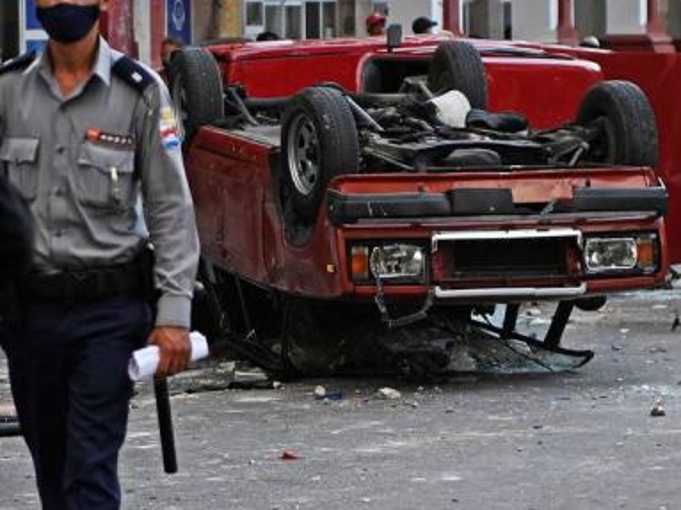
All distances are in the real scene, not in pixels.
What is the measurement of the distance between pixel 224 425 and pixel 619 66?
526 centimetres

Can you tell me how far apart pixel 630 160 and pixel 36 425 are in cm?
791

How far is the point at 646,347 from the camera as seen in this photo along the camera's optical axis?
15937 mm

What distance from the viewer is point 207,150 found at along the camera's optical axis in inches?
594

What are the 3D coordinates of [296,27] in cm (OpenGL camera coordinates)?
(-53, 272, -3493)

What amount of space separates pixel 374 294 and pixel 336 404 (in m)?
0.61

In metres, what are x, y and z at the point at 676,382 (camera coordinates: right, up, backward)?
(1.63, -0.62, -14.10)

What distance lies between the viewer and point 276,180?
1420cm

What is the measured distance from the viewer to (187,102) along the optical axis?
15.3 meters

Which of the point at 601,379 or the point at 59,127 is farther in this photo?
the point at 601,379

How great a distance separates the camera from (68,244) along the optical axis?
7.16 m

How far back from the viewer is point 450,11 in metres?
35.2

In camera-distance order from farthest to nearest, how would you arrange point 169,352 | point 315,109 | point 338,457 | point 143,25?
point 143,25 → point 315,109 → point 338,457 → point 169,352

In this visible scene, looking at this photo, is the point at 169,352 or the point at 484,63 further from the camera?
the point at 484,63

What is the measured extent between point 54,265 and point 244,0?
1003 inches

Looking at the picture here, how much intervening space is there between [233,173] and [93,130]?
751cm

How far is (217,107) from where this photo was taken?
15.2 meters

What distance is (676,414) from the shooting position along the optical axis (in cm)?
1283

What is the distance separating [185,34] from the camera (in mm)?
31177

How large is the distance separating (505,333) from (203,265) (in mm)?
1708

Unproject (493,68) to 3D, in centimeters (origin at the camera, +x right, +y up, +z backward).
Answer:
(86, 105, -1642)

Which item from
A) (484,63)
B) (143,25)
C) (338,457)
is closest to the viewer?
(338,457)

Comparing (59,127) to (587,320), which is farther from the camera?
(587,320)
